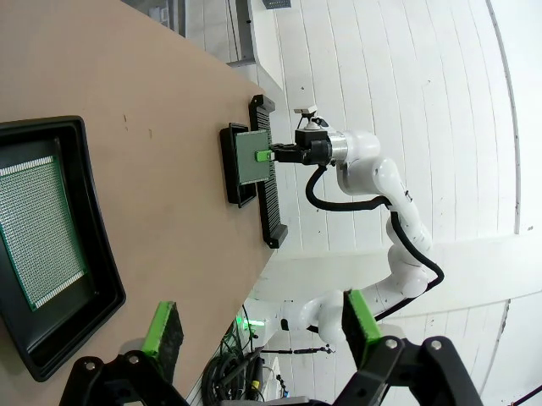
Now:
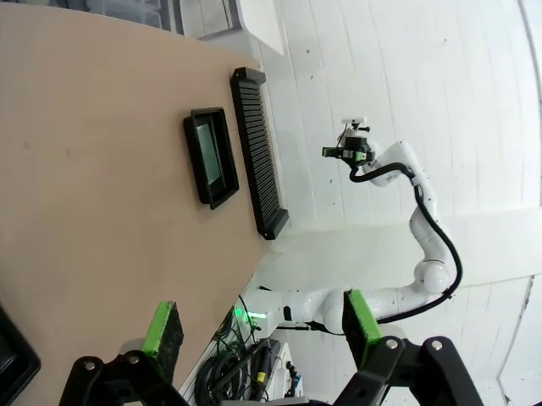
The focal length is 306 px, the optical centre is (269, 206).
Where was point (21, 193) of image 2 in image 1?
[119, 155]
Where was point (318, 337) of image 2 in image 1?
[300, 360]
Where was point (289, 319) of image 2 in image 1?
[285, 328]
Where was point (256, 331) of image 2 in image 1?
[253, 339]
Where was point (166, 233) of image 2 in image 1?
[206, 220]
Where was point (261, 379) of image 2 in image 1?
[256, 386]
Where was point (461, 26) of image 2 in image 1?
[444, 69]
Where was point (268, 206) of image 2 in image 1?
[272, 219]
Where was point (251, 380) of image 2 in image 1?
[246, 387]
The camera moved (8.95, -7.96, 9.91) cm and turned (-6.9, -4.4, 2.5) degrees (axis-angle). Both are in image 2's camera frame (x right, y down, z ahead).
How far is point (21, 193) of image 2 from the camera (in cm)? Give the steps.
Same point in image 1: (119, 155)
Lens distortion: too large to triangulate
Depth by eye ≈ 23.0 cm
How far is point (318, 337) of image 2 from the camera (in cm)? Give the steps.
Same point in image 1: (300, 360)
Lens distortion: too large to triangulate
Depth by eye ≈ 237.5 cm
